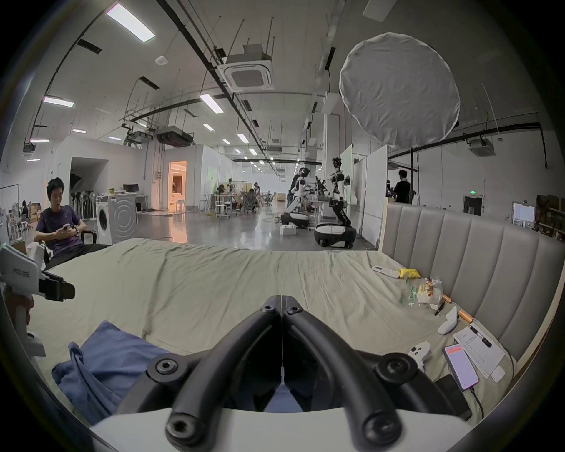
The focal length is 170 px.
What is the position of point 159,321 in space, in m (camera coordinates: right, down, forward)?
(-0.349, 0.271, 0.339)

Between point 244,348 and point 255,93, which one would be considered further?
point 255,93

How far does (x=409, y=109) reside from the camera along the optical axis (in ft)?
2.256

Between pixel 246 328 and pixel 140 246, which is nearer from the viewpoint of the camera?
pixel 246 328

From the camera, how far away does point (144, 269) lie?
604 mm

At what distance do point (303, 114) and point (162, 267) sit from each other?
7464 mm

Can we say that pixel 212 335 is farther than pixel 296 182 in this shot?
No

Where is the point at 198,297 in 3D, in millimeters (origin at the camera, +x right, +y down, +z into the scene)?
(-290, 245, 495)

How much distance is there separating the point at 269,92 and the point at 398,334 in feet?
24.196

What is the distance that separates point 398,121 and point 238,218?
5.133 m

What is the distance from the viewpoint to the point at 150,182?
18.359 feet

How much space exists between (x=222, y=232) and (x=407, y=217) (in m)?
3.510

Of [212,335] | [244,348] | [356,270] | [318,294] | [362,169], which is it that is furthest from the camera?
[362,169]

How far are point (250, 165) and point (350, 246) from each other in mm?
6063

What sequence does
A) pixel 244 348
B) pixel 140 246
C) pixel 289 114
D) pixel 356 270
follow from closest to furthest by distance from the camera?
pixel 244 348, pixel 356 270, pixel 140 246, pixel 289 114

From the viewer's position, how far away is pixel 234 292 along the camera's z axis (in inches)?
22.04

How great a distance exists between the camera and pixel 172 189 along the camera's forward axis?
6497 millimetres

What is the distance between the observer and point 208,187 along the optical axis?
6959 mm

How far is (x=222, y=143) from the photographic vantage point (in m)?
7.177

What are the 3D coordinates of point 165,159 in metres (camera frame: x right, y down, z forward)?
(-5.477, -3.113, 6.159)

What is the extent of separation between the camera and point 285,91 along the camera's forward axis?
5008 millimetres

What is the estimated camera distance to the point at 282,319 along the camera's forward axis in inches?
3.44

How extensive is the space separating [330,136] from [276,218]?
142.40 inches
